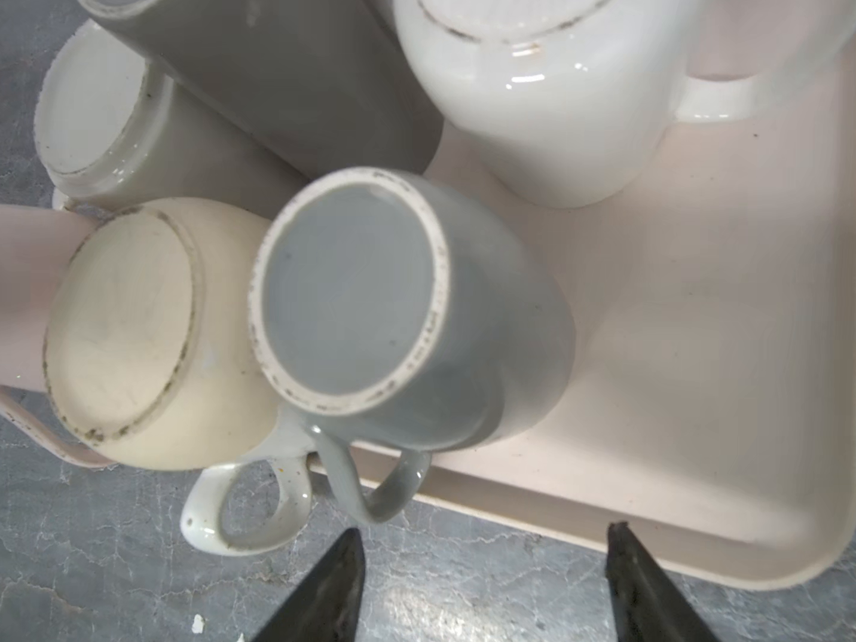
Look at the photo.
**Question:** How far must you still advance to be level with the small grey mug at (355, 289)?
**Answer:** 21 millimetres forward.

**Question:** Is my end effector aligned on the cream mug at (146, 330) inside 50 millimetres? Reply YES or NO.
**Answer:** NO

**Question:** From the wrist cam's point of view, where is the small grey mug at (355, 289) relative to the gripper's aim, horizontally and vertically?
**Answer:** Go 27 millimetres to the left and 53 millimetres up.

**Question:** how much further does the gripper need to advance to be level with the beige tray at (705, 474)
**Answer:** 48 millimetres.

**Question:** What lateral offset do the fingertips have to make up to be aligned with the beige tray at (705, 474)?
**Answer:** 83 millimetres to the right to line up with the beige tray at (705, 474).

